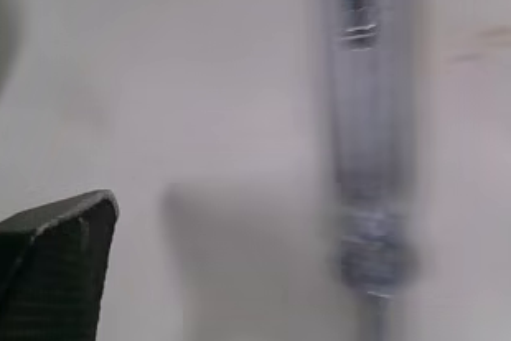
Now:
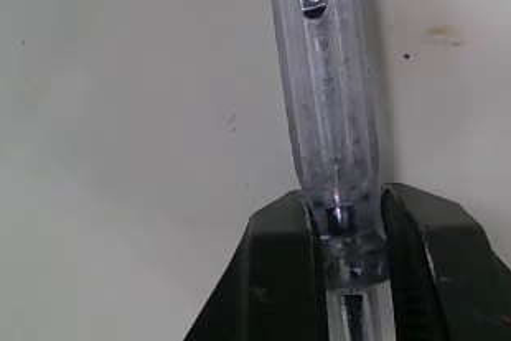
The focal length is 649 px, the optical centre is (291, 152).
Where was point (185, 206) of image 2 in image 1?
[254, 200]
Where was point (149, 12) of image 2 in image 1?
[210, 22]
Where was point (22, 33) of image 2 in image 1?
[90, 46]
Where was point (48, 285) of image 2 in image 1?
[136, 268]
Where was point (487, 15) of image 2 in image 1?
out of view
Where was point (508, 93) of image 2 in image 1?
out of view
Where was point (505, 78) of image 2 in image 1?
out of view
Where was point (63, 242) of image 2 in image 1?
[146, 232]
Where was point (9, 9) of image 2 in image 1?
[75, 22]
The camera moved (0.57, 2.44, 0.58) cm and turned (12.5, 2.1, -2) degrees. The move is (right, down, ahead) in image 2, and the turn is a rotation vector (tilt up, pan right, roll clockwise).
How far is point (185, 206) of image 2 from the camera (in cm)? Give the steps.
In image 1: (254, 200)
Lens distortion: small
Without the rotation = (254, 200) rotated by (-12.5, -2.1, 2) degrees = (224, 346)
Parallax in y = 346 - 206 = 140 px
Pixels from centre = 346 - 152 = 194 px
Depth = (focal length * move down - pixels from centre * move ahead) / parallax = (649 * 2.44 - 194 * 0.58) / 140 = (1583.56 - 112.52) / 140 = 1471.04 / 140 = 10.5 cm
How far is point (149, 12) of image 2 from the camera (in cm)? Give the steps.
In image 1: (210, 22)
Lens distortion: small
Without the rotation = (210, 22) rotated by (-12.5, -2.1, 2) degrees = (190, 162)
Parallax in y = 162 - 12 = 150 px
Pixels from centre = 162 - 152 = 10 px
Depth = (focal length * move down - pixels from centre * move ahead) / parallax = (649 * 2.44 - 10 * 0.58) / 150 = (1583.56 - 5.8) / 150 = 1577.76 / 150 = 10.5 cm
